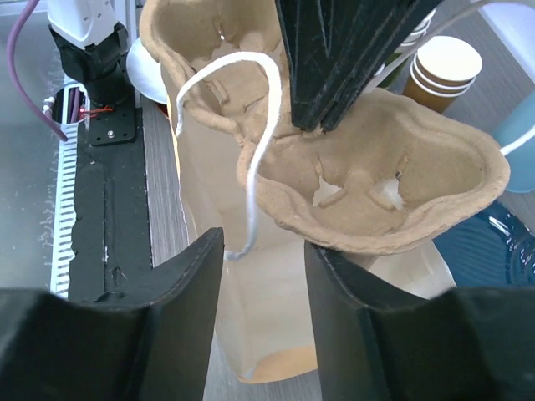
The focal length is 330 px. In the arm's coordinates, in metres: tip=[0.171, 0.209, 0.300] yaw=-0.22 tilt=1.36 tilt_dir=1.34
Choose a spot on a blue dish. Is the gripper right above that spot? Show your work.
Blue dish: pixel (487, 251)
Spot straight below the gripper: (255, 324)
Offset right in the image ≈ 0.309 m
Offset up in the image ≈ 0.091 m
Image right, in the arm's axes = (cos(yaw), sin(yaw)) = (cos(-0.22), sin(-0.22)) = (0.976, -0.218)
Image up, in the arm's axes = (-sin(yaw), cos(yaw)) = (0.218, 0.976)
Move = offset right · image right + offset up · image up = 0.309 · (0.976, -0.218) + 0.091 · (0.218, 0.976) = (0.321, 0.021) m
New position = tip + move = (0.171, 0.209) + (0.321, 0.021) = (0.492, 0.230) m
Distance to move = √(0.321² + 0.021²) = 0.322 m
Lined up (within 0.02 m)? 0.322 ≥ 0.02, so no
